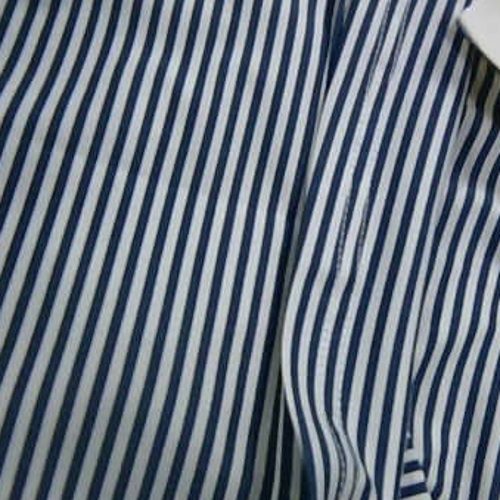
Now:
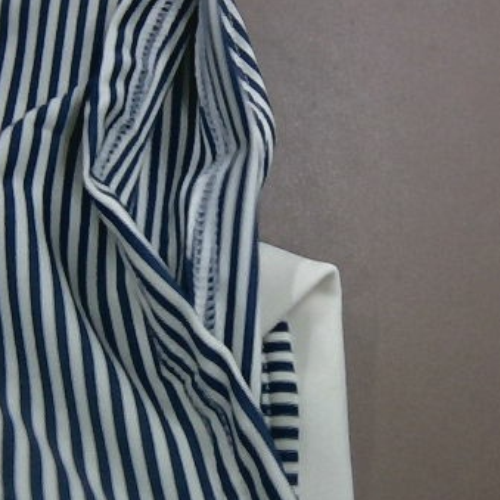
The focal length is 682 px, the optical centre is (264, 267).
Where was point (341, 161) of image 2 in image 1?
out of view
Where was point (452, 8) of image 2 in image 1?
out of view
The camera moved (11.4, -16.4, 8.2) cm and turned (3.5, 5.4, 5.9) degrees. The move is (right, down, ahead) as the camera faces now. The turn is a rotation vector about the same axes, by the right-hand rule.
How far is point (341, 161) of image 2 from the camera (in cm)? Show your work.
Match in image 1: out of view, so can't triangulate
Estimated depth ≈ 25.4 cm
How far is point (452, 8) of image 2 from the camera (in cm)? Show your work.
Match in image 1: out of view, so can't triangulate
Estimated depth ≈ 29.4 cm
